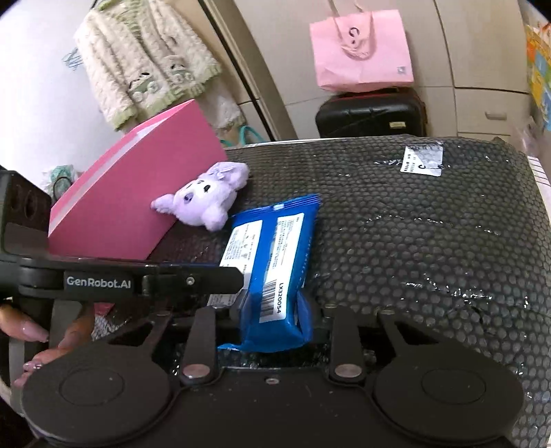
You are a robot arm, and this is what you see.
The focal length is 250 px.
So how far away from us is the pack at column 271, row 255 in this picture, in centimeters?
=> about 17.1 centimeters
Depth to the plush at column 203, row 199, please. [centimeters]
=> about 25.5 centimeters
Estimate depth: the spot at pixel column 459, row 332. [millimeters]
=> about 110 millimeters
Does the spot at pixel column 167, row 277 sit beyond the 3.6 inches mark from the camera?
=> yes
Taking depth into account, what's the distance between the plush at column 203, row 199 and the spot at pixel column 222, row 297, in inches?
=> about 4.4 inches
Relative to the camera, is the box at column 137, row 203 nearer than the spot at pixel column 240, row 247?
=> no
